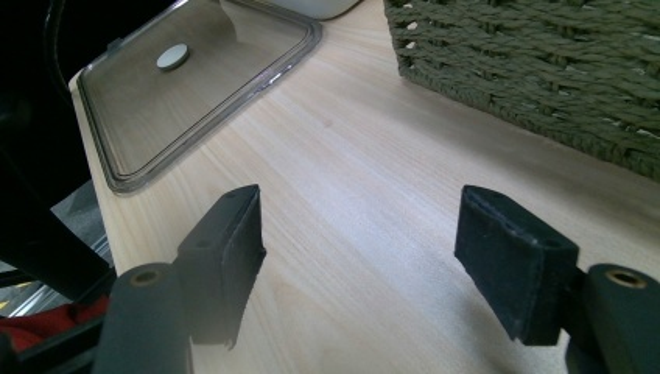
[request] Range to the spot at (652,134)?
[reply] around 11 centimeters
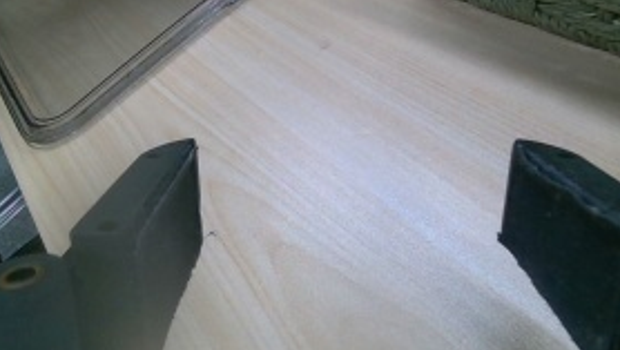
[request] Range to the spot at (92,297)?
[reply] around 7 centimeters
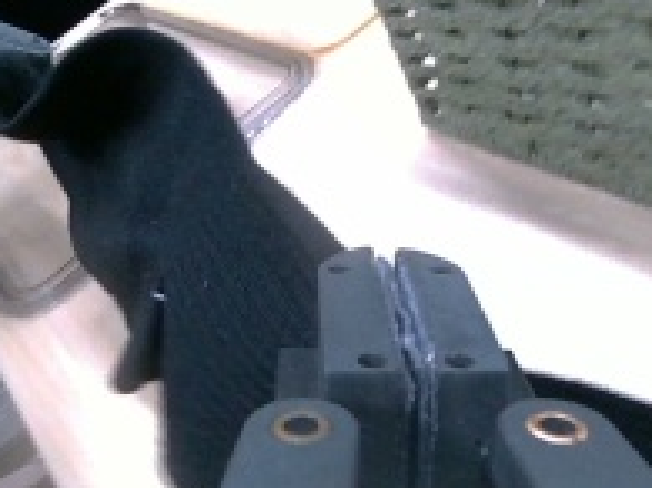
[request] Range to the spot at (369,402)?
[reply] around 8 centimeters
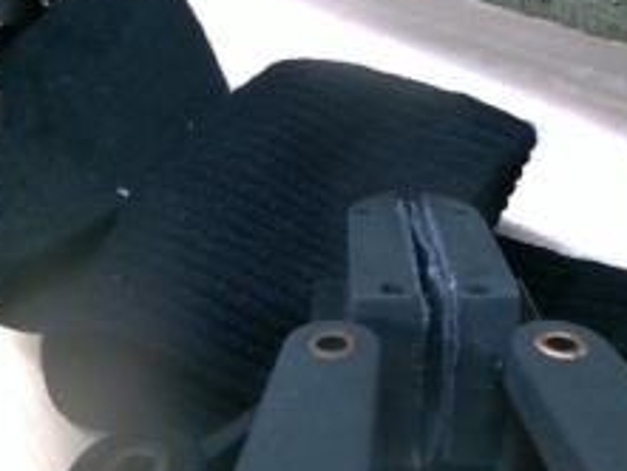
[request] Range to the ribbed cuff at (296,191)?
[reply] around 12 centimeters
